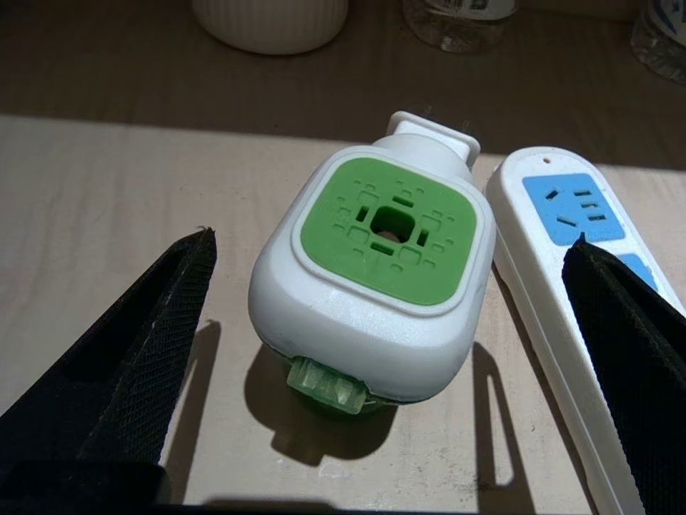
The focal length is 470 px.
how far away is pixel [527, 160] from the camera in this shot 0.192 m
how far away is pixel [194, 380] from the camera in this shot 0.158 m
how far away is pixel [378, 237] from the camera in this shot 0.098 m
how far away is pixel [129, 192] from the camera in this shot 0.195 m
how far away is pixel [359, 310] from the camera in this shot 0.090 m
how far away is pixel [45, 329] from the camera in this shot 0.161 m
